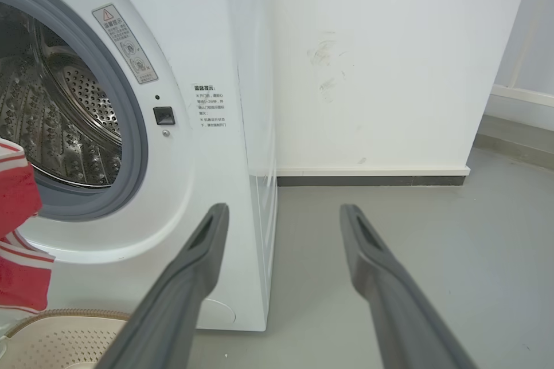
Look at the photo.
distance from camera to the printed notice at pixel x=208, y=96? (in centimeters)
Depth: 31.1 centimeters.
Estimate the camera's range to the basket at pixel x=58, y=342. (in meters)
0.523 meters from the camera.
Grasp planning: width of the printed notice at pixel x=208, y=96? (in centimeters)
About 3.2 centimeters.
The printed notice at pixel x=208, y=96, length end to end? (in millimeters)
46 millimeters end to end.
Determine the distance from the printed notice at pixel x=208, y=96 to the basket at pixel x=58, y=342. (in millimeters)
It comes to 564 millimeters.
